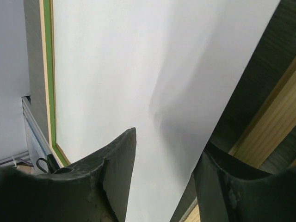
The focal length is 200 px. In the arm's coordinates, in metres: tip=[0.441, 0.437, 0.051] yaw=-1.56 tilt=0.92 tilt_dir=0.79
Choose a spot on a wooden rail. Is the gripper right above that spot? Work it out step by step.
Wooden rail: pixel (292, 88)
Going straight down, the gripper lands at: (176, 128)
Offset right in the image ≈ 0.076 m
Offset up in the image ≈ 0.042 m
Image right, in the arm's axes = (cos(yaw), sin(yaw)) = (cos(-1.56), sin(-1.56)) = (0.011, -1.000)
Image up, in the arm's axes = (-sin(yaw), cos(yaw)) = (1.000, 0.011)
Move = offset right × image right + offset up × image up = 0.076 × (0.011, -1.000) + 0.042 × (1.000, 0.011) = (0.043, -0.076) m
New position = tip + move = (0.441, 0.437) + (0.043, -0.076) = (0.484, 0.361) m
Length of the move = √(0.043² + (-0.076)²) = 0.087 m
Lined up (within 0.02 m)? 0.087 ≥ 0.02, so no
